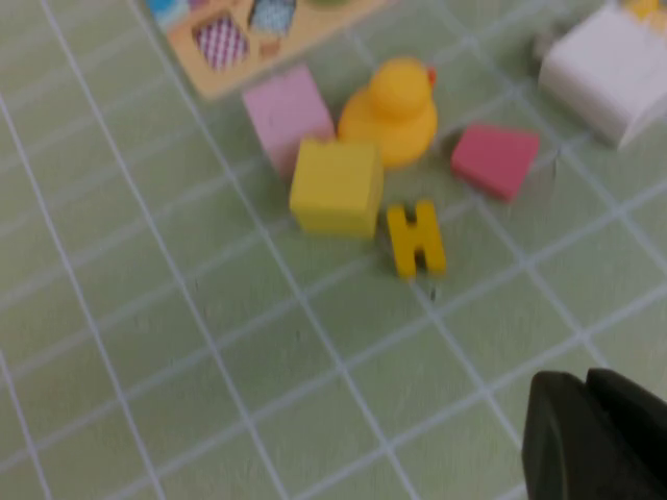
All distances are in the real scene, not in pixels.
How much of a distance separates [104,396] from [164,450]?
0.043m

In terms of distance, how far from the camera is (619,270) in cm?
28.3

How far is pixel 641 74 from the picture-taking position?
28.8cm

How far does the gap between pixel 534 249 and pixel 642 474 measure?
225 millimetres

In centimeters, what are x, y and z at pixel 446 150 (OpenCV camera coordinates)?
(5.5, -5.3, 31.7)

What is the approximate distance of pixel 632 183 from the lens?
296 millimetres

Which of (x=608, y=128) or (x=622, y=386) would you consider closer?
(x=622, y=386)

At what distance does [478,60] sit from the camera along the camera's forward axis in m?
0.332

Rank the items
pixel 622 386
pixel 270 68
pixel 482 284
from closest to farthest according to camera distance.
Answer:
pixel 622 386
pixel 482 284
pixel 270 68

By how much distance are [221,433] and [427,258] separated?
12.6cm

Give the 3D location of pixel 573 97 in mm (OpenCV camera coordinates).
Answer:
(113, -76, 304)

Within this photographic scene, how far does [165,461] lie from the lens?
297 mm

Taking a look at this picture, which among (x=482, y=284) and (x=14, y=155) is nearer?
(x=482, y=284)

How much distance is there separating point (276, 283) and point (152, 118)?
132 millimetres

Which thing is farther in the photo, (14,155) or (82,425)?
(14,155)

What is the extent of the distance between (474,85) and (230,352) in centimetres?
18.3

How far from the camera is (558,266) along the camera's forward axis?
0.289 m

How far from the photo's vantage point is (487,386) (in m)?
0.276

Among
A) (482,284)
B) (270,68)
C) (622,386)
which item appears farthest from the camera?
(270,68)

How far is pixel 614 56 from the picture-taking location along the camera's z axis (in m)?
0.294

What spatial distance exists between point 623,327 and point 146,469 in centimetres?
22.3

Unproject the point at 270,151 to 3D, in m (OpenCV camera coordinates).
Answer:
(-0.031, -0.050, 0.303)

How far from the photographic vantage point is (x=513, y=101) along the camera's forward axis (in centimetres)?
32.0
